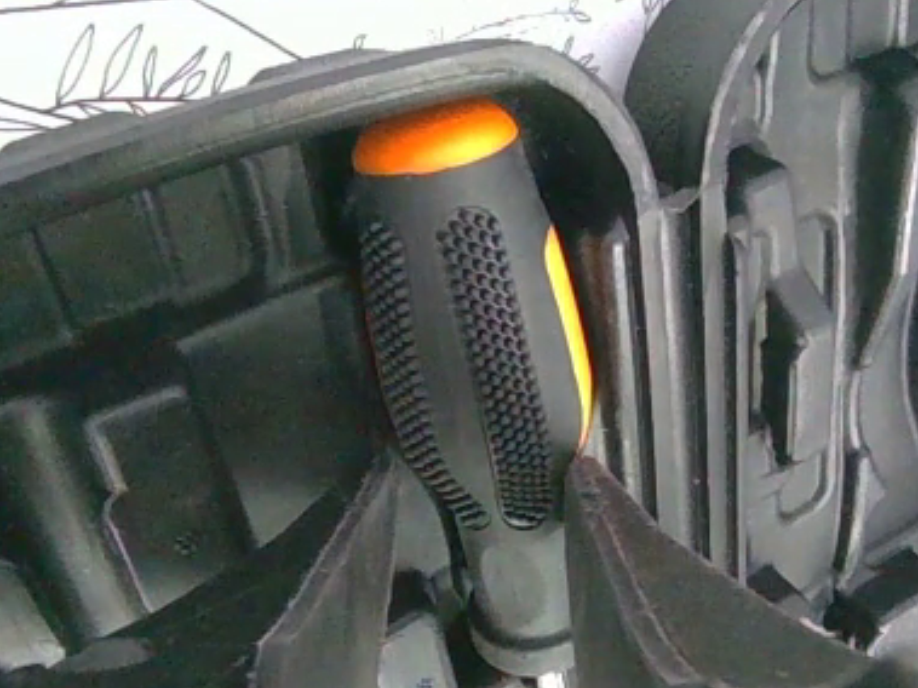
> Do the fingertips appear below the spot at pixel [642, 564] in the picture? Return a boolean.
False.
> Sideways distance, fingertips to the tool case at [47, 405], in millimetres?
49 millimetres left.
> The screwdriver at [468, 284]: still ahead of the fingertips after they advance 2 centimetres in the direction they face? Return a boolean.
False
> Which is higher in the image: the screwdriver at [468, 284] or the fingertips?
The screwdriver at [468, 284].
